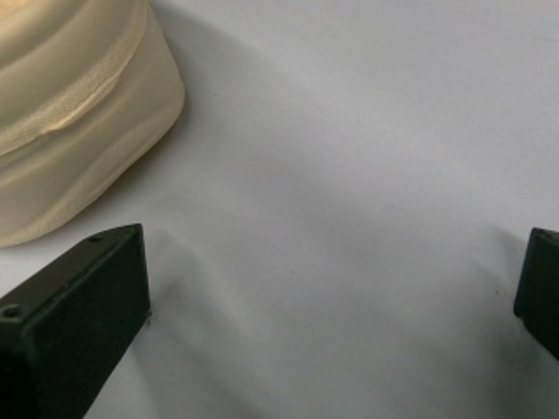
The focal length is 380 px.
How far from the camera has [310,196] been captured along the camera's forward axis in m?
0.12

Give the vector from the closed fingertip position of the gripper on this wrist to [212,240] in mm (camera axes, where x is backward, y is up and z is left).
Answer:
(-6, -1, 33)

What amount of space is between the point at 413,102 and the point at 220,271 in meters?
0.08

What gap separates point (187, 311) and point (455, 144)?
9.7cm

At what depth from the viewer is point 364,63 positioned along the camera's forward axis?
0.14 m

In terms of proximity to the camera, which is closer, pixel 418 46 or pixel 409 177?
pixel 409 177

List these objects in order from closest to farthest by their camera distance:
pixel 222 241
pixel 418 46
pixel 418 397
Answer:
pixel 418 397 → pixel 222 241 → pixel 418 46

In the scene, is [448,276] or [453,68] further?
[453,68]

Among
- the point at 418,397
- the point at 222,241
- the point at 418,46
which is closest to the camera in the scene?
the point at 418,397

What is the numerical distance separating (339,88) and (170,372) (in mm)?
106

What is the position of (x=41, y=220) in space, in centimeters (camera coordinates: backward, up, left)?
(-12.0, -0.4, 7.4)

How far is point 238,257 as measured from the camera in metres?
0.12

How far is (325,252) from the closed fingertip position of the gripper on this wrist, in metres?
0.004

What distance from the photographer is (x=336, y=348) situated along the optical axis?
0.338 feet

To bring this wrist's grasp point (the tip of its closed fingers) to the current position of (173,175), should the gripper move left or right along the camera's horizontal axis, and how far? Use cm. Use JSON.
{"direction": "left", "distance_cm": 4.8}

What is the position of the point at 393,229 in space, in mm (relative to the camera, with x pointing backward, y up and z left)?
(-112, -6, -34)

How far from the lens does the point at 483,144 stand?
11.8cm

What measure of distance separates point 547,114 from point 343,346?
0.10 m

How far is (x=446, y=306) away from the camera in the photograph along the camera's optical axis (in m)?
0.10

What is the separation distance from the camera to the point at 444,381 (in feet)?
0.32

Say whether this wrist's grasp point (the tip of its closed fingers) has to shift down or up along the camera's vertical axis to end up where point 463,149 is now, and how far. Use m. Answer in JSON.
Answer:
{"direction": "up", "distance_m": 0.028}

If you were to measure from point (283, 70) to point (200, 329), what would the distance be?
93mm

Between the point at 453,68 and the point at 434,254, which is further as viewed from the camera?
the point at 453,68

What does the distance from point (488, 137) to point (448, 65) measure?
33mm

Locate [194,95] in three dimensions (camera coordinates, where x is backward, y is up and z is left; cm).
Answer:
(-13.6, 4.1, 3.0)

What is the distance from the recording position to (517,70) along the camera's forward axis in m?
0.13

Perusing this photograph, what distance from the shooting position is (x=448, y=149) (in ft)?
0.39
